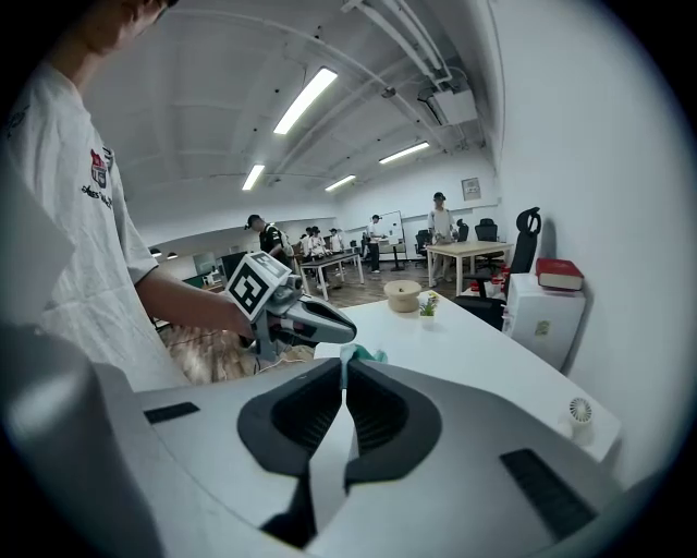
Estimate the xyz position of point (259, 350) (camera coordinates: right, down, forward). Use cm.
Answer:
(-13.6, 11.6, 23.3)

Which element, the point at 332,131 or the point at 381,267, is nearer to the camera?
the point at 332,131

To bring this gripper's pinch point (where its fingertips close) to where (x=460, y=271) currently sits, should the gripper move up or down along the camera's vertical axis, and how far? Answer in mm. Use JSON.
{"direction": "up", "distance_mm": 122}

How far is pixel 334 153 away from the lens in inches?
151.81

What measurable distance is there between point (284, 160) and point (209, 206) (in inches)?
99.49

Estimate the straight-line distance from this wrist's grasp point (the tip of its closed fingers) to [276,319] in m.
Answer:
0.137

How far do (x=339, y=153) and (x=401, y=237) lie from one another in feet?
10.539

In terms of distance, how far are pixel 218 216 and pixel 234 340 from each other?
12.581 feet

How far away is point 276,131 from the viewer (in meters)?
1.799

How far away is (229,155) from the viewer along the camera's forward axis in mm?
2840

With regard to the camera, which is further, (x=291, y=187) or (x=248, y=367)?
(x=291, y=187)

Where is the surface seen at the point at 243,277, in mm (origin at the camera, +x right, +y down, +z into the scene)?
(-134, 0, 197)

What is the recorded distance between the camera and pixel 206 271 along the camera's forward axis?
13.524 ft

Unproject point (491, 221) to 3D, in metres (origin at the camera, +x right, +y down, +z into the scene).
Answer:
(3.308, -1.254, 2.908)

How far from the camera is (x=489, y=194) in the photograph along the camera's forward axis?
3.180 metres

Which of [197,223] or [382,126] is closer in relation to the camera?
[382,126]

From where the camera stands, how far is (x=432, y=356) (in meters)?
0.408

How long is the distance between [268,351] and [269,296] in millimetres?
100

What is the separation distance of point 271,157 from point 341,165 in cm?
212.5

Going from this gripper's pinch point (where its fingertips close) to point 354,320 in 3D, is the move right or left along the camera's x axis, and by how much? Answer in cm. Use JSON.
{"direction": "right", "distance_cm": 4.7}

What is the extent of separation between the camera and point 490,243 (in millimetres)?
2165

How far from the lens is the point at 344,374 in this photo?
3.90 inches

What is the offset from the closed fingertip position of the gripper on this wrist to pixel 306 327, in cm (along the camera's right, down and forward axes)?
(-4.5, 1.4, 10.6)

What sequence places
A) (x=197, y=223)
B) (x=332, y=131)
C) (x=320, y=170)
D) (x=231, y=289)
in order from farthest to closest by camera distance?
(x=320, y=170) > (x=197, y=223) > (x=332, y=131) > (x=231, y=289)

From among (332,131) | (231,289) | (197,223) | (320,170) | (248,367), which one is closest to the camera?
(231,289)

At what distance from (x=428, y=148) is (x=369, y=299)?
434.7cm

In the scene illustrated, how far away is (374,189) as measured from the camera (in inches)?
214.31
